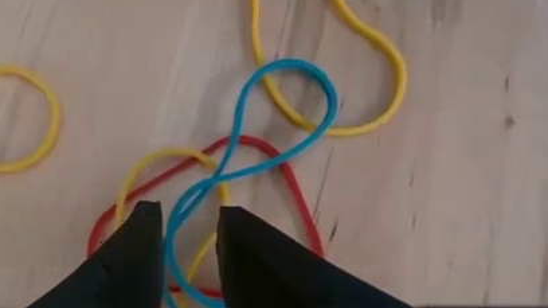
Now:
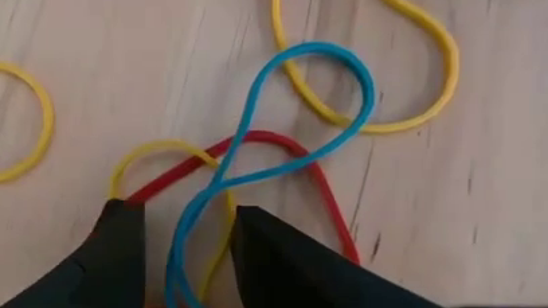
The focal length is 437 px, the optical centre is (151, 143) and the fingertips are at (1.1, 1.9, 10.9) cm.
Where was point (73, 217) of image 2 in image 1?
[76, 203]
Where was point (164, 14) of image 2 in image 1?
[159, 30]
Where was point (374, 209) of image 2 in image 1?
[332, 199]
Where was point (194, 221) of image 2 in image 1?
[185, 211]
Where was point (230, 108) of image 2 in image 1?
[217, 115]
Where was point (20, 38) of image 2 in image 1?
[31, 47]
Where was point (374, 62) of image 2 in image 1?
[335, 74]
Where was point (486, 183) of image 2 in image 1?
[426, 180]
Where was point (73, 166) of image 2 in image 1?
[78, 159]
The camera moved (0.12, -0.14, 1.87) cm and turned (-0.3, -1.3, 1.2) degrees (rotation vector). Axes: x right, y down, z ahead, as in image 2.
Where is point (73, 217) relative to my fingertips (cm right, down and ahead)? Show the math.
In image 1: (76, 203)
Lens distortion: small
With the camera's turn undone = (76, 203) rotated by (0.3, 1.3, -1.2) degrees = (87, 202)
Parallax in y = 202 - 217 = -15 px
Pixels from centre = 202 - 143 = 59 px
Depth = (focal length * move down - pixels from centre * move ahead) / parallax = (437 * (-0.14) - 59 * 1.87) / (-15) = (-61.18 - 110.33) / (-15) = -171.51 / (-15) = 11.4 cm
Right of the camera = (x - centre x) * depth / focal length = (73 - 151) * 11.4 / 437 = -2.0 cm
Down from the camera = (y - centre y) * depth / focal length = (217 - 143) * 11.4 / 437 = 1.9 cm
From the fingertips = (right, down, depth) - fingertips = (-2.0, 1.9, 11.4) - (1.1, 1.9, 10.9) = (-3.1, 0.0, 0.5) cm
Between the fingers? maybe
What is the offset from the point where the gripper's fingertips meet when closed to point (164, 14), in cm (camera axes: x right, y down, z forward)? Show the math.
In image 1: (159, 30)
Lens distortion: small
With the camera's turn undone = (159, 30) rotated by (0.3, 1.3, -1.2) degrees = (167, 27)
Parallax in y = 27 - 14 = 13 px
Pixels from centre = 27 - 143 = -116 px
Depth = (focal length * move down - pixels from centre * move ahead) / parallax = (437 * (-0.14) - (-116) * 1.87) / 13 = (-61.18 - (-216.92)) / 13 = 155.74 / 13 = 12.0 cm
Right of the camera = (x - centre x) * depth / focal length = (164 - 151) * 12.0 / 437 = 0.4 cm
Down from the camera = (y - centre y) * depth / focal length = (14 - 143) * 12.0 / 437 = -3.5 cm
From the fingertips = (right, down, depth) - fingertips = (0.4, -3.5, 12.0) - (1.1, 1.9, 10.9) = (-0.7, -5.4, 1.1) cm
Between the fingers? no
